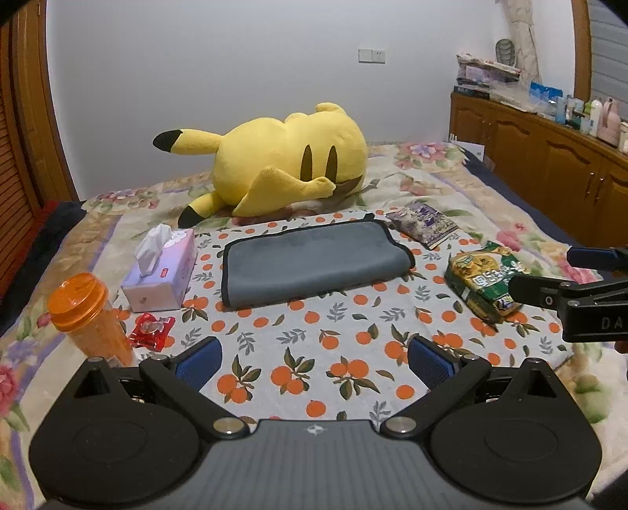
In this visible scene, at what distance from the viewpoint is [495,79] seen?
4.163 ft

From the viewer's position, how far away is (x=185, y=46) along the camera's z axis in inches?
44.22

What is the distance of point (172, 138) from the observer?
56.6cm

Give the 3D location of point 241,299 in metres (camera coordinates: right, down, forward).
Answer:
(-0.106, 0.039, 0.406)

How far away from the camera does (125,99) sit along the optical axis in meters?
1.196

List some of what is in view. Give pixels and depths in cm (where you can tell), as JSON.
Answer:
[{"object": "orange-print cloth", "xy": [334, 353], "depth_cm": 34.8}, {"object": "grey towel", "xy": [314, 263], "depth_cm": 47.0}, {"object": "purple packet", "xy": [426, 224], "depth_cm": 53.9}, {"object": "tissue box", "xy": [161, 271], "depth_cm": 39.7}, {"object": "yellow plush toy", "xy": [291, 169]}]

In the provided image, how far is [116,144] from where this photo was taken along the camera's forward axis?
1.338 metres

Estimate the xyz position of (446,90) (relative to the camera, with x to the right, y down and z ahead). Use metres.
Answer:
(0.877, -1.227, 1.566)

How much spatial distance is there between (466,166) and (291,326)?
0.922 meters

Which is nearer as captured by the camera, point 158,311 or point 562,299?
point 562,299

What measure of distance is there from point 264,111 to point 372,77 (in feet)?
2.251

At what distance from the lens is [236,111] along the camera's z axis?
144.3cm

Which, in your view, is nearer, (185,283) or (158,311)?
(158,311)

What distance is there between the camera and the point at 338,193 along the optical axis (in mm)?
686

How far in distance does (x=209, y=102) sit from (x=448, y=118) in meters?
1.573

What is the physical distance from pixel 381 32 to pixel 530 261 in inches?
63.46

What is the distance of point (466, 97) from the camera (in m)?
1.454

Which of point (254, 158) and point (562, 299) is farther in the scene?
point (254, 158)
